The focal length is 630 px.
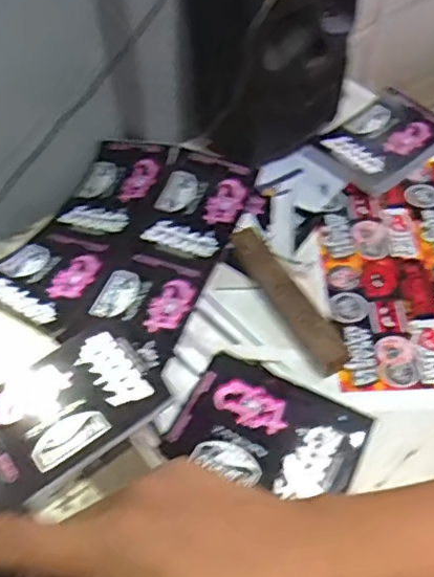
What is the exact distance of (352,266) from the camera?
92.9 centimetres

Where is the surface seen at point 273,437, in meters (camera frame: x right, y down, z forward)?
(0.067, 0.178, 0.757)

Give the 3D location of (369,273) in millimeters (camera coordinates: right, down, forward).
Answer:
(223, -22, 923)

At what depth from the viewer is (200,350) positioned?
0.834 metres

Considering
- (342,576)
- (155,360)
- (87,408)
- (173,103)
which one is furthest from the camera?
(173,103)

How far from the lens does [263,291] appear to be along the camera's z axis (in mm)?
899

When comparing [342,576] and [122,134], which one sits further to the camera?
[122,134]

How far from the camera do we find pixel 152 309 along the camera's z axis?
2.914 feet

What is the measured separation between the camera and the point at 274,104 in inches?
37.11

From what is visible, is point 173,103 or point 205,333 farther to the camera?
point 173,103

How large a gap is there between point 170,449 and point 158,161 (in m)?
0.504

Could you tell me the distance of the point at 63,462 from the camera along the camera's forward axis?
0.702m

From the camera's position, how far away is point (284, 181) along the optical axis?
1052 mm

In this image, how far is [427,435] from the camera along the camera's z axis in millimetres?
765

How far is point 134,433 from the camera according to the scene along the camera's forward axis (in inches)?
28.55

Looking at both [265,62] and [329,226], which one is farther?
[329,226]

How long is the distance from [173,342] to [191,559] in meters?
0.616

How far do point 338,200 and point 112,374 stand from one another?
0.484 meters

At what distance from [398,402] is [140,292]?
0.377 metres

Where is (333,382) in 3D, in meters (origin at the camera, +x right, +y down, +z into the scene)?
(0.150, 0.121, 0.811)

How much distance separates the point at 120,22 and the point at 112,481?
65.2cm

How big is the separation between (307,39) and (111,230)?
15.93 inches

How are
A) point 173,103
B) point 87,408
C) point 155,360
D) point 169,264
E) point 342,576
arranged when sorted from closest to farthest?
point 342,576, point 87,408, point 155,360, point 169,264, point 173,103
